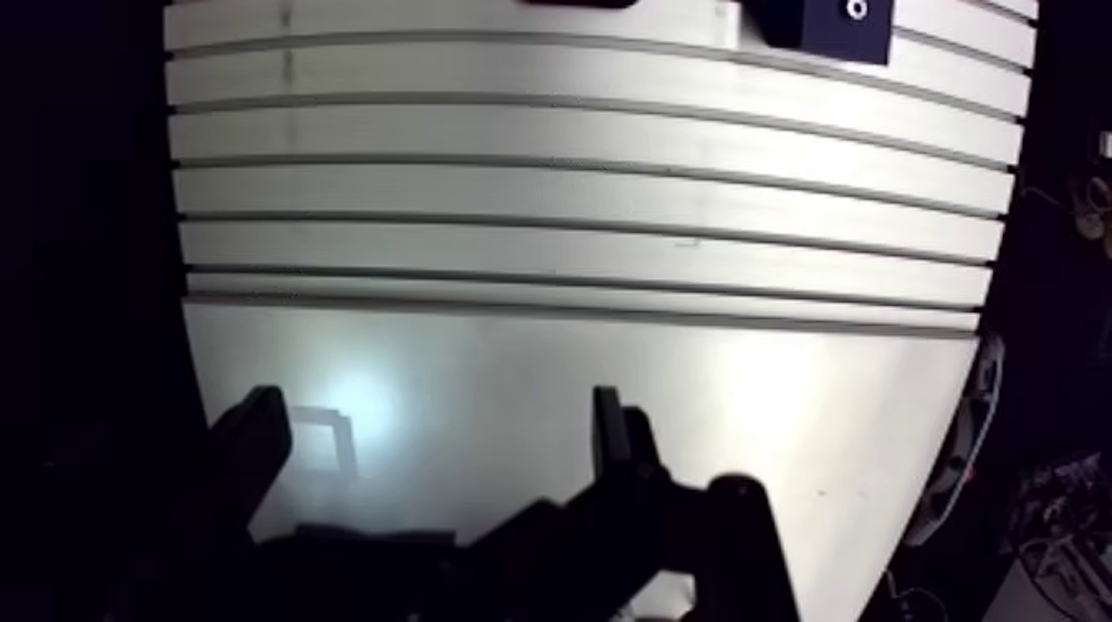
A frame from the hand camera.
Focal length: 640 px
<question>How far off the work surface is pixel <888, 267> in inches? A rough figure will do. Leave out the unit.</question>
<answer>0</answer>
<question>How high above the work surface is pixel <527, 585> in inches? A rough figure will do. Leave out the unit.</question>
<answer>17</answer>
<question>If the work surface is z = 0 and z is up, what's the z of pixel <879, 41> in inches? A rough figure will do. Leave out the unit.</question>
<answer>3</answer>
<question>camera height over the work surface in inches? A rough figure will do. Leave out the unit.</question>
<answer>20</answer>
